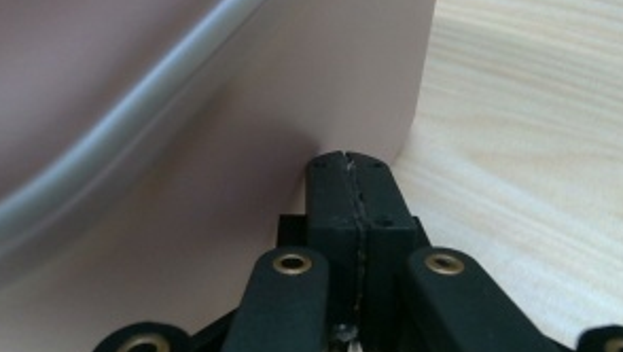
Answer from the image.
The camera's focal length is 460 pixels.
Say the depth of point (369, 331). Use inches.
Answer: 3.2 inches
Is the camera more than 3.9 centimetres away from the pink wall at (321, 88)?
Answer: Yep
